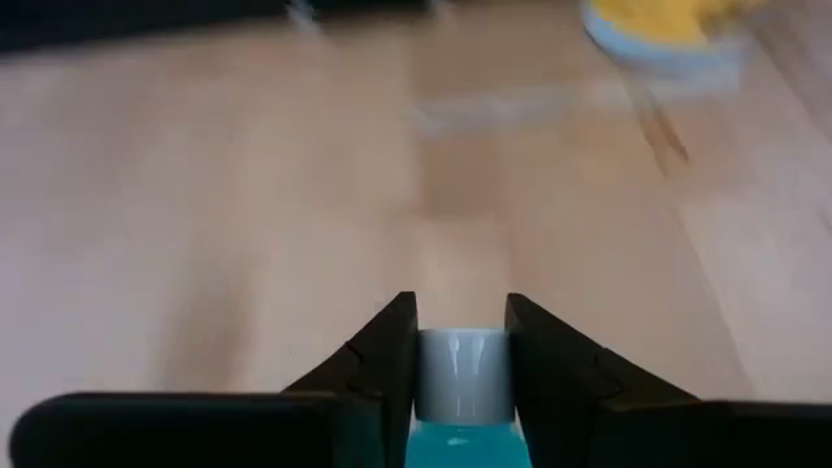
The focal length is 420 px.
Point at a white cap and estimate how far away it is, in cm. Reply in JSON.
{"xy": [463, 390], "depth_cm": 8.7}
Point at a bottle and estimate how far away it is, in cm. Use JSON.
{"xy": [458, 356], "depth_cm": 9.0}
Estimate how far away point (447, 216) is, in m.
0.230
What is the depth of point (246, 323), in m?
0.212
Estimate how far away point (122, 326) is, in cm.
21.8
